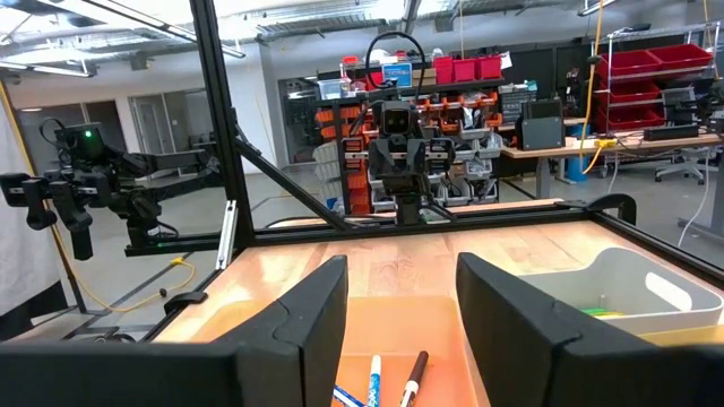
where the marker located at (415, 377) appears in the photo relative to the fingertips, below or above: Below.
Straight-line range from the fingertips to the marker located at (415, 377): 0.279 metres.
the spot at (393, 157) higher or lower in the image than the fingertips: Higher.
